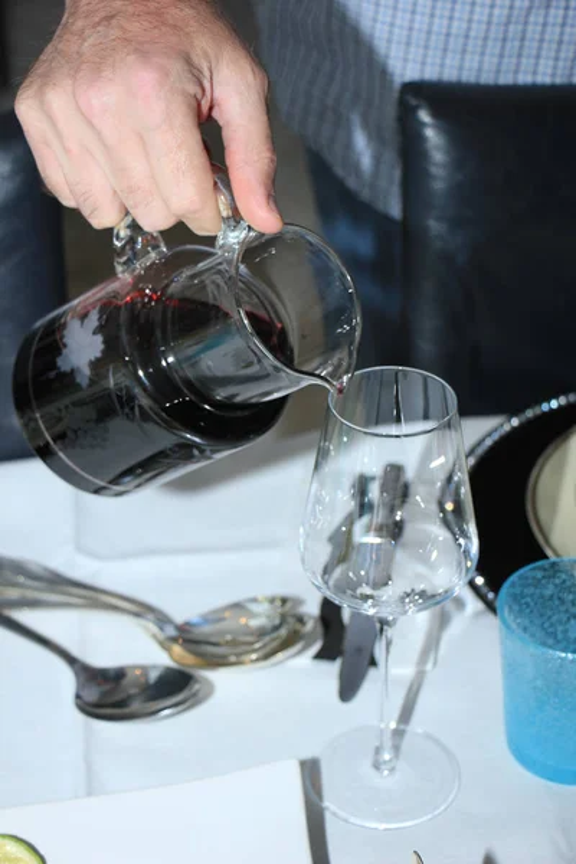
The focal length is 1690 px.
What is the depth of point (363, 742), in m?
0.855
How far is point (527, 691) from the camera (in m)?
0.811
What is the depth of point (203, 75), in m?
0.850
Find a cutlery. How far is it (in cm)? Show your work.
Location: (370, 560)
Edges: (344, 702), (390, 462)
Size in the image = sqrt((390 - 344)^2 + (702 - 462)^2) = 244 px
True size ≈ 11.7 cm
Distance from the camera = focal length * true size / size in the image = 1690 * 11.7 / 244 = 81.0 cm
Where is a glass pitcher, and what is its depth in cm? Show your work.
Location: (183, 352)
Edges: (28, 435), (342, 268)
Size in the image = sqrt((342 - 28)^2 + (435 - 268)^2) = 356 px
True size ≈ 17.4 cm
Distance from the camera = focal length * true size / size in the image = 1690 * 17.4 / 356 = 82.6 cm
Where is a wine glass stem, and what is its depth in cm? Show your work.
Location: (385, 727)
Edges: (383, 775), (386, 618)
Size in the image = sqrt((386 - 383)^2 + (775 - 618)^2) = 157 px
True size ≈ 7.8 cm
Distance from the camera = focal length * true size / size in the image = 1690 * 7.8 / 157 = 84.0 cm
